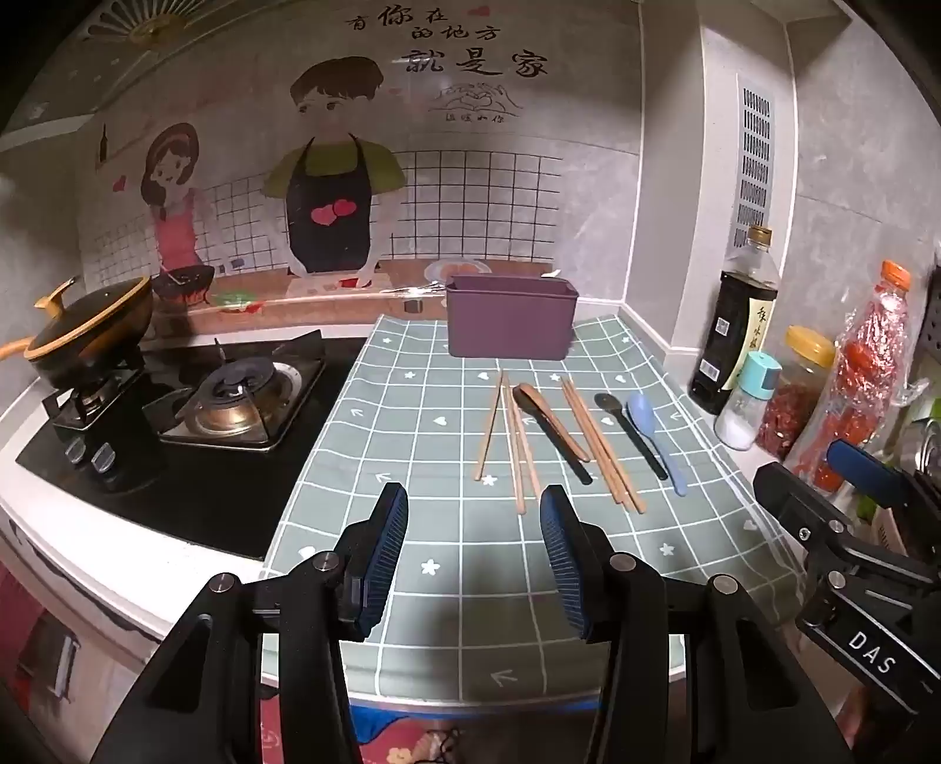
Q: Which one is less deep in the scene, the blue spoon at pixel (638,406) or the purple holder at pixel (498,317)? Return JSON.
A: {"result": "blue spoon"}
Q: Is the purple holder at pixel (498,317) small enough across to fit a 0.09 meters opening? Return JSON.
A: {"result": false}
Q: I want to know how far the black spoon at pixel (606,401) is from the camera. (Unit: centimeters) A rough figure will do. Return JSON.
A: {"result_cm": 45}
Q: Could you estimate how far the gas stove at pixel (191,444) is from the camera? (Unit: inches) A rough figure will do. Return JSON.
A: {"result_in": 13}
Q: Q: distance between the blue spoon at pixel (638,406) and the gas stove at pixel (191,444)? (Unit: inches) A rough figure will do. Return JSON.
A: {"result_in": 22}
